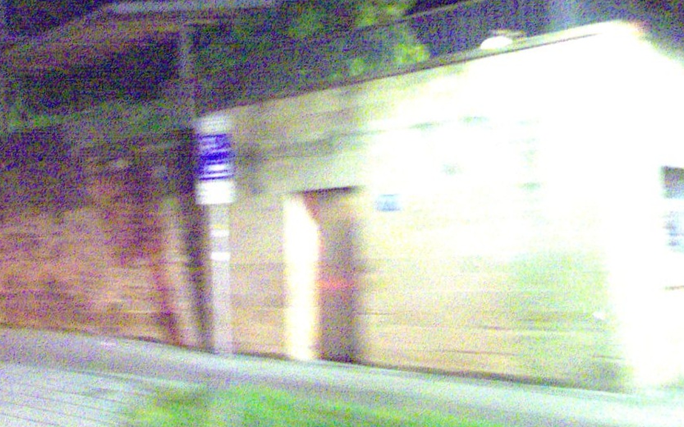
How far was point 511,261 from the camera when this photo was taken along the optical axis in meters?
8.92

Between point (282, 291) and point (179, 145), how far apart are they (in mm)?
3031

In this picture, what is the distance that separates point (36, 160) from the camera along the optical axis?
1596 centimetres

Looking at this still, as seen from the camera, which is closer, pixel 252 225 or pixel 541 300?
pixel 541 300

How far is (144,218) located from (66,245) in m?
1.92

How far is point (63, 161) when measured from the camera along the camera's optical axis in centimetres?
1384

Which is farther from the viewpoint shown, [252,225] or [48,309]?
[48,309]

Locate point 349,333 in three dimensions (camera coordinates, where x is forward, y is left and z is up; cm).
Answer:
(1062, -8, -151)

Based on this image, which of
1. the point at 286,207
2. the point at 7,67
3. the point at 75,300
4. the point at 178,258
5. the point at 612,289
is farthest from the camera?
the point at 7,67

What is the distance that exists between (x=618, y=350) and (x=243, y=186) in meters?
5.23

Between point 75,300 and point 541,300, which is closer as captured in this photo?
point 541,300

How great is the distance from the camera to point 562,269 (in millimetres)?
8594

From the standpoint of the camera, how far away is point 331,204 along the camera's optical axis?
1078 cm

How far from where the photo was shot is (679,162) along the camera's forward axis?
9.70 meters

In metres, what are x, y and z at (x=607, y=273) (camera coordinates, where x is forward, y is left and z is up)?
(8.32, -2.60, -0.57)

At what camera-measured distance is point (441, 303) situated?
30.7 feet

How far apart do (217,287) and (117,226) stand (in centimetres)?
255

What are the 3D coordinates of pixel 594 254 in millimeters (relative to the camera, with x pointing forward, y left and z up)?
(8427, -2511, -394)

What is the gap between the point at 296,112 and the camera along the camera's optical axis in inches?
422

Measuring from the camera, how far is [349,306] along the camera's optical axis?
1059cm

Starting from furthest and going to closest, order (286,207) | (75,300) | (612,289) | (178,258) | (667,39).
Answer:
(75,300)
(178,258)
(286,207)
(667,39)
(612,289)

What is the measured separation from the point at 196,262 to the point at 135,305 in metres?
1.43

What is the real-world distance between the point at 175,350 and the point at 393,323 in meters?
3.40
